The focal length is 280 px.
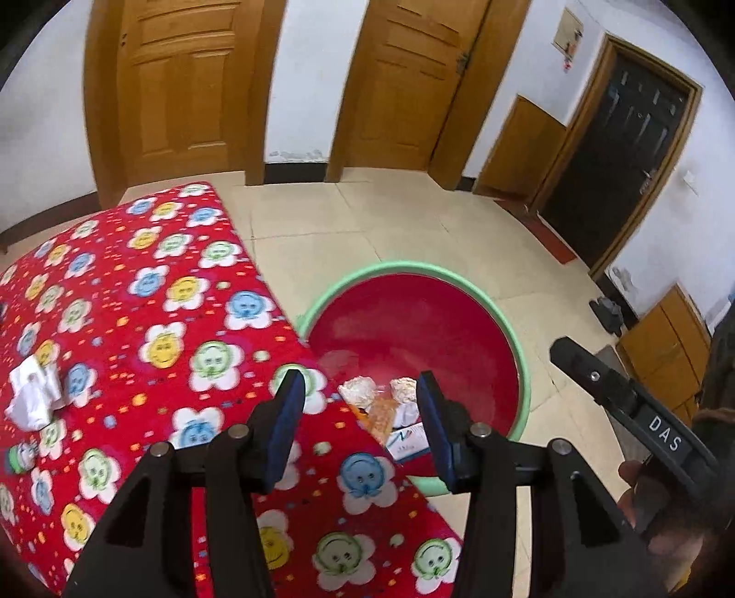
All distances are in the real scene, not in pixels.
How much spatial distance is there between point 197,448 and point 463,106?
2.117 m

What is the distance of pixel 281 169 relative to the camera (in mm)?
1341

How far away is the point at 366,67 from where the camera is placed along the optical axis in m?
1.026

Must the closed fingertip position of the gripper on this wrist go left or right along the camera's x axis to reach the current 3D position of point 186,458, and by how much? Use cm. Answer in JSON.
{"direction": "left", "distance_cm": 5.3}

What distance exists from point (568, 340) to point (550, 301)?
148.1cm

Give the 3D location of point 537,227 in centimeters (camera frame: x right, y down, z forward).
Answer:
(142.1, -63.5, 194.5)

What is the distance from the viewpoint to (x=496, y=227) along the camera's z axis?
168.6 cm

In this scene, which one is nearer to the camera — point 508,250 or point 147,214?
point 147,214

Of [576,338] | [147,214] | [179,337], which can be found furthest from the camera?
[576,338]

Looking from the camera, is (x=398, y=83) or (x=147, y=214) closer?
(x=147, y=214)

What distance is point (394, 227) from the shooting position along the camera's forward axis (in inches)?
53.87

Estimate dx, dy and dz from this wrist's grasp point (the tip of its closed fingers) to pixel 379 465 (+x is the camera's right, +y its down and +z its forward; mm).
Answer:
(9, 62, 20)

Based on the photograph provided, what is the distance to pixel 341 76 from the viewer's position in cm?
103.0

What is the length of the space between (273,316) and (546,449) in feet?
0.625

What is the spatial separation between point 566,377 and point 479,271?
2.184ft

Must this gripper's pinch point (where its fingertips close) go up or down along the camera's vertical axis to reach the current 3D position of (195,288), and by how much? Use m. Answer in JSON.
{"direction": "up", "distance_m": 0.048}

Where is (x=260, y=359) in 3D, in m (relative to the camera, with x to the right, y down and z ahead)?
(-0.070, 0.037, 0.179)

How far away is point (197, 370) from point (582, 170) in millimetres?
2732

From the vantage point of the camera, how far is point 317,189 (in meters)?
1.442

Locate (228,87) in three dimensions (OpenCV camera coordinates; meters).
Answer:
(-0.692, -1.102, 0.992)

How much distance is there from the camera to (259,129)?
1114mm

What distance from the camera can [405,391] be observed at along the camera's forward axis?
1.489 ft

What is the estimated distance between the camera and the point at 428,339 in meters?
0.392

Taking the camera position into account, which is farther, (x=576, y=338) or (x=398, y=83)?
(x=398, y=83)

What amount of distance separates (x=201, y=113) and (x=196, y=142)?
175mm

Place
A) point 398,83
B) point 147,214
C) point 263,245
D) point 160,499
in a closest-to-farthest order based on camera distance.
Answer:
1. point 160,499
2. point 147,214
3. point 263,245
4. point 398,83

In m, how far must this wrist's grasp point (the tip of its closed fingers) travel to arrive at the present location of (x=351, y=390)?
0.326
